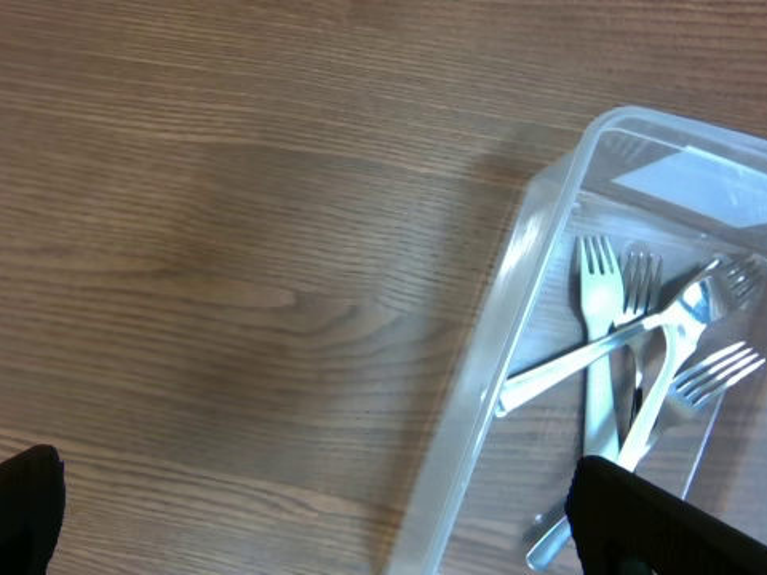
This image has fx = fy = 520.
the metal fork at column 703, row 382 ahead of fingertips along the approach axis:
19.5 cm.
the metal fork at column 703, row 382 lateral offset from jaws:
Right: 24.1 cm.
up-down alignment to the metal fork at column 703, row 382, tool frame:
Down: 12.3 cm.
